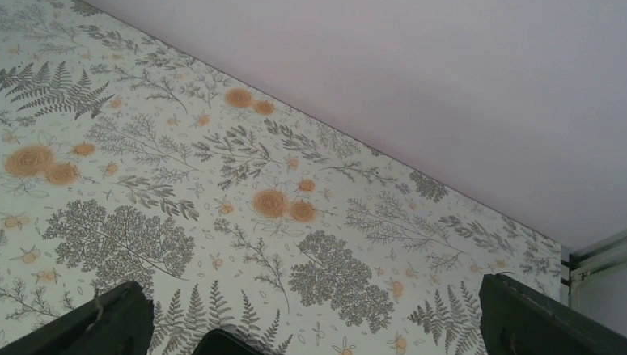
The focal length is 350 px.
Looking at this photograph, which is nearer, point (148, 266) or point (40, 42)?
point (148, 266)

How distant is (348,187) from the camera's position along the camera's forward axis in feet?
1.517

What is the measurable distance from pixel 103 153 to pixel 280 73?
0.830ft

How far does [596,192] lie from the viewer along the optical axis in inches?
16.06

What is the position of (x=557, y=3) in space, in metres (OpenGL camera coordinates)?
(0.210, 0.150, -0.297)

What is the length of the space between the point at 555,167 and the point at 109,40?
2.104 feet

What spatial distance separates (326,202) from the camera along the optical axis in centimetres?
44.3

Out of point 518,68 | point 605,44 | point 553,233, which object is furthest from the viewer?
point 553,233

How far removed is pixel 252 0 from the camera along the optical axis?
43.0cm

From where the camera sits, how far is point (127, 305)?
0.290ft

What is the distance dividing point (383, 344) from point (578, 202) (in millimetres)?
299

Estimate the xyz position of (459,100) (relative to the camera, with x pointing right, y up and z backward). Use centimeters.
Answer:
(17.0, 8.9, -40.3)

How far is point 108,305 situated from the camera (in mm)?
81

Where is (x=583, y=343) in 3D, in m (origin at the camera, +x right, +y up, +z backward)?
(0.046, -0.028, -0.059)

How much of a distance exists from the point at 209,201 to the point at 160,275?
97 mm

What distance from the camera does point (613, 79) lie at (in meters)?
0.319

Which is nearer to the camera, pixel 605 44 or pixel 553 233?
pixel 605 44

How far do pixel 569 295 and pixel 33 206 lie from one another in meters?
0.652

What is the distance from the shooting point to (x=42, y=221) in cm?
35.8

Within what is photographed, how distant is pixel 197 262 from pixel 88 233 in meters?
0.118

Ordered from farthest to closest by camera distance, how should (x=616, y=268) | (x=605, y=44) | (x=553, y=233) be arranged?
(x=553, y=233)
(x=616, y=268)
(x=605, y=44)

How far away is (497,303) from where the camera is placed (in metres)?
0.088

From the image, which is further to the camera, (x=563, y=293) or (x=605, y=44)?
(x=563, y=293)
